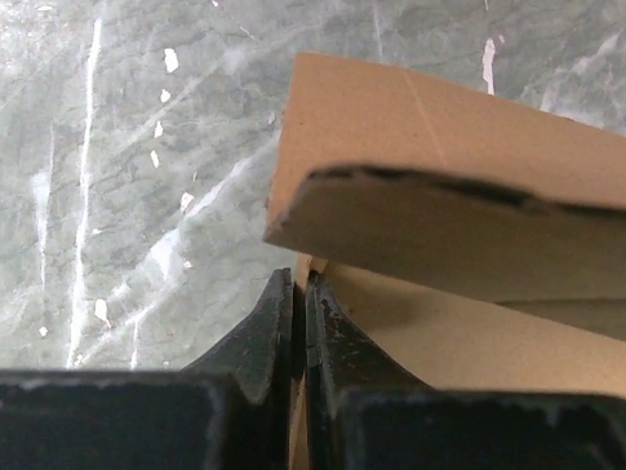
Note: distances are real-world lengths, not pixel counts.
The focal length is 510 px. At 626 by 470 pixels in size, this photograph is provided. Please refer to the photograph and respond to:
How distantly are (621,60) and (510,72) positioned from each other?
39 mm

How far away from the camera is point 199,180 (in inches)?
6.30

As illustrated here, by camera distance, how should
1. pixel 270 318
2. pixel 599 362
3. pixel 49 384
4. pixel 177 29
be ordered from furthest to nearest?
pixel 599 362
pixel 177 29
pixel 270 318
pixel 49 384

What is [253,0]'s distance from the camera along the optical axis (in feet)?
0.500

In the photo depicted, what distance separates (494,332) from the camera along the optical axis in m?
0.178

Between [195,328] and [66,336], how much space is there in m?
0.042

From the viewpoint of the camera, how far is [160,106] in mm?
155

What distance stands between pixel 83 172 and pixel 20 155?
0.064 ft

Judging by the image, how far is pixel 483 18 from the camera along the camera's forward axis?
160 millimetres

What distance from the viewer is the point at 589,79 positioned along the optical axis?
0.167 m

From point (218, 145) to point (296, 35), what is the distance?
0.042m

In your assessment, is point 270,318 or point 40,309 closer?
point 270,318

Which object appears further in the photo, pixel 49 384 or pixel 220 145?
pixel 220 145

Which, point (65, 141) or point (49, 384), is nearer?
point (49, 384)

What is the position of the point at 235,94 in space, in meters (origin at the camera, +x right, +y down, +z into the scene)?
(-0.024, -0.044, 0.157)

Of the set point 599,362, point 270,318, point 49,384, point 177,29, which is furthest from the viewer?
point 599,362

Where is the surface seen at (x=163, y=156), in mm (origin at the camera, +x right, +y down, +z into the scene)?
(-47, -25, 158)

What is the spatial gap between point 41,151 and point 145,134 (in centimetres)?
3.2

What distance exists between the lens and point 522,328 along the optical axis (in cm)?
17.8

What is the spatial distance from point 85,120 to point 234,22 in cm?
5.5

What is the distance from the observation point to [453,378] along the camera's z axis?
181mm

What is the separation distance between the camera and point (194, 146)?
0.519ft

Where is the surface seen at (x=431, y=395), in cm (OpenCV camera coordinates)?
(0.9, 1.2, 3.7)
